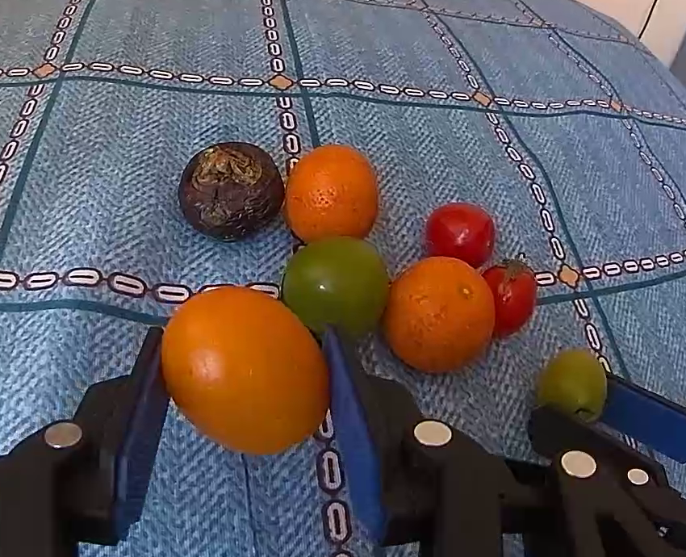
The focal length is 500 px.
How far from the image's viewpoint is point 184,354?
101mm

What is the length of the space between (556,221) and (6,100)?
0.285 meters

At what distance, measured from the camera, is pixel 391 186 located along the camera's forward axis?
224 millimetres

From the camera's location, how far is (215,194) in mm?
171

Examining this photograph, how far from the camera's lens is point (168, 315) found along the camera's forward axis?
161 millimetres

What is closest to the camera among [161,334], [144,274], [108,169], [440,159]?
[161,334]

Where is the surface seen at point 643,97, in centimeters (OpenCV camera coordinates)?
(26.8, -14.1, 35.2)

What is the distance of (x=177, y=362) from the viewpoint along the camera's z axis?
10.1cm

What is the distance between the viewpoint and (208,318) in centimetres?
10.3

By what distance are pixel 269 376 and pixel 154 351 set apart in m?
0.027

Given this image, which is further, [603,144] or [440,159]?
[603,144]

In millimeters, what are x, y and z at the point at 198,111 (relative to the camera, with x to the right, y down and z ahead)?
(-68, -80, 222)

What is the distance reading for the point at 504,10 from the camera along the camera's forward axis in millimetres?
397

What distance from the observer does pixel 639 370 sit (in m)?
0.197

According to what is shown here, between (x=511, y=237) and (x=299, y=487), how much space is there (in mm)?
146

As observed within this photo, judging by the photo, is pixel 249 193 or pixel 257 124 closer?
pixel 249 193

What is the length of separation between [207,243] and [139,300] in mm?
37

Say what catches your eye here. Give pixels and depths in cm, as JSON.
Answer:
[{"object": "dark wrinkled fruit", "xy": [230, 188], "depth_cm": 17.1}, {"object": "blue checked bedspread", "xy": [9, 163], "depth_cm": 16.9}]
